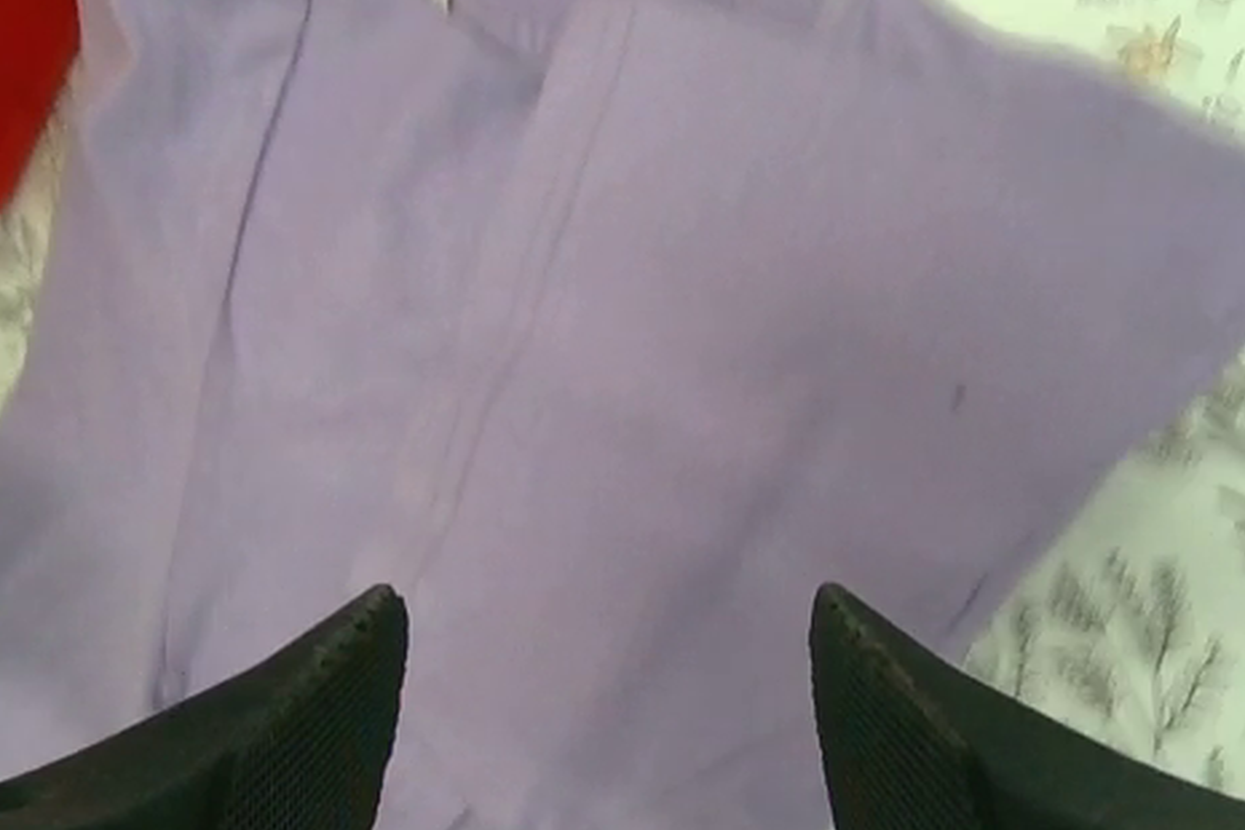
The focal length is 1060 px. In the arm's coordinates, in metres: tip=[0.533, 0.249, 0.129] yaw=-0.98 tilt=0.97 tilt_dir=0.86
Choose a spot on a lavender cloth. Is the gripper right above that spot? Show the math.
Lavender cloth: at (641, 274)
Spot straight below the gripper: (778, 571)
Error right in the picture ~ -0.034 m
Error up in the picture ~ 0.073 m
Picture right, in the arm's axes = (cos(yaw), sin(yaw)) = (cos(-0.98), sin(-0.98)) = (0.557, -0.830)
Picture up, in the arm's axes = (-sin(yaw), cos(yaw)) = (0.830, 0.557)
Move = error right * picture right + error up * picture up = -0.034 * (0.557, -0.830) + 0.073 * (0.830, 0.557) = (0.042, 0.069) m
New position = tip + move = (0.533, 0.249) + (0.042, 0.069) = (0.575, 0.318) m
Distance to move = sqrt(0.042**2 + 0.069**2) = 0.081 m
Lined up (within 0.02 m)? 0.081 >= 0.02, so no
